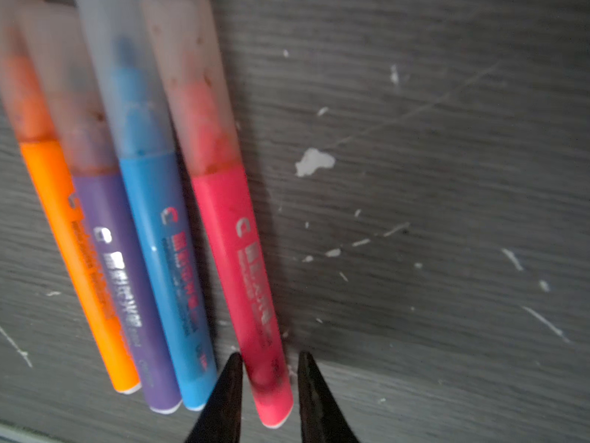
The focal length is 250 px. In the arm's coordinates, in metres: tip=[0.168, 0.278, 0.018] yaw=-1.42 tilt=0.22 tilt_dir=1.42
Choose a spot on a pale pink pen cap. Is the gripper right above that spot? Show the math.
Pale pink pen cap: at (177, 16)
Going straight down, the gripper lands at: (270, 364)
Gap right in the picture ≈ -0.020 m
Gap up in the picture ≈ 0.101 m
Picture right, in the arm's axes = (cos(yaw), sin(yaw)) = (cos(-1.42), sin(-1.42)) = (0.150, -0.989)
Picture up, in the arm's axes = (-sin(yaw), cos(yaw)) = (0.989, 0.150)
Move = gap right · picture right + gap up · picture up = -0.020 · (0.150, -0.989) + 0.101 · (0.989, 0.150) = (0.097, 0.035) m
Target = tip + move = (0.168, 0.278) + (0.097, 0.035) = (0.265, 0.313) m
Length of the move = √(0.097² + 0.035²) = 0.103 m
Lined up (within 0.02 m)? 0.103 ≥ 0.02, so no
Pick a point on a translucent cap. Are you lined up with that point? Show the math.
Translucent cap: at (48, 21)
Going straight down, the gripper lands at: (270, 364)
Gap right in the picture ≈ -0.050 m
Gap up in the picture ≈ 0.101 m
Picture right, in the arm's axes = (cos(yaw), sin(yaw)) = (cos(-1.42), sin(-1.42)) = (0.150, -0.989)
Picture up, in the arm's axes = (-sin(yaw), cos(yaw)) = (0.989, 0.150)
Move = gap right · picture right + gap up · picture up = -0.050 · (0.150, -0.989) + 0.101 · (0.989, 0.150) = (0.092, 0.065) m
Target = tip + move = (0.168, 0.278) + (0.092, 0.065) = (0.260, 0.343) m
Length of the move = √(0.092² + 0.065²) = 0.113 m
Lined up (within 0.02 m)? 0.113 ≥ 0.02, so no
